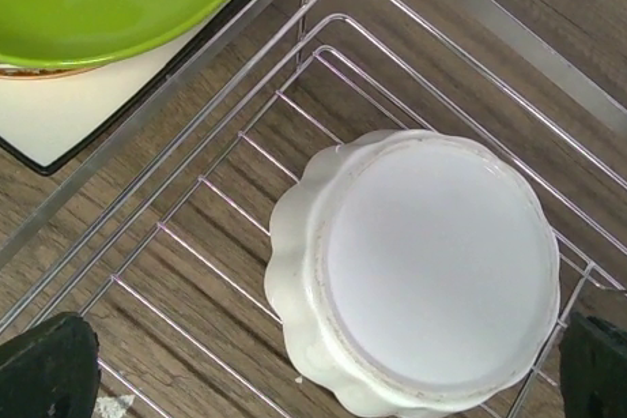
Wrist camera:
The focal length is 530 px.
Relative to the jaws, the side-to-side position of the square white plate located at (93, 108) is 4.5in to the left.
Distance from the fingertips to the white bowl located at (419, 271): 5.1in.
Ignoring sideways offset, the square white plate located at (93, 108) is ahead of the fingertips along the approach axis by 6.7in.
